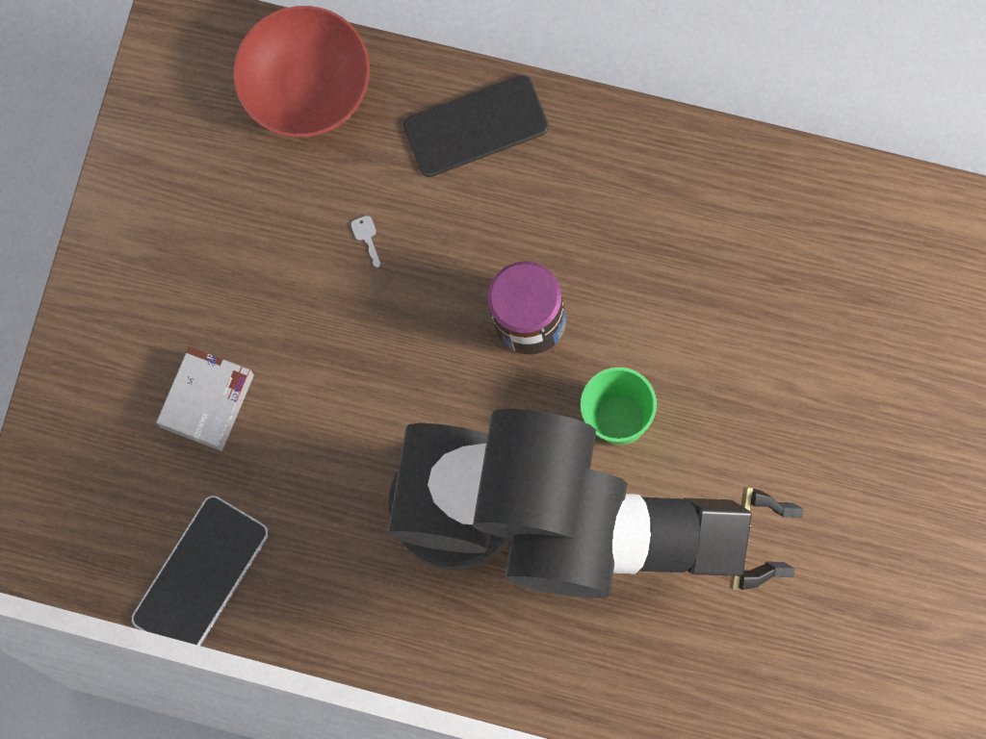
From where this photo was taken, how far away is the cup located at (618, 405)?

Somewhere near 10.5 feet.

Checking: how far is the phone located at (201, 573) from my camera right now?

I'd say 10.5 feet.

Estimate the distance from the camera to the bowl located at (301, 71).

It's 10.9 feet away.

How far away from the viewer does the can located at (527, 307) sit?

The camera is 10.3 feet from the can located at (527, 307).

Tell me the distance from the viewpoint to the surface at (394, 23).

It's 13.3 feet away.

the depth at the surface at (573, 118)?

It's 10.8 feet away.

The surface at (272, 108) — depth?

It's 10.8 feet away.

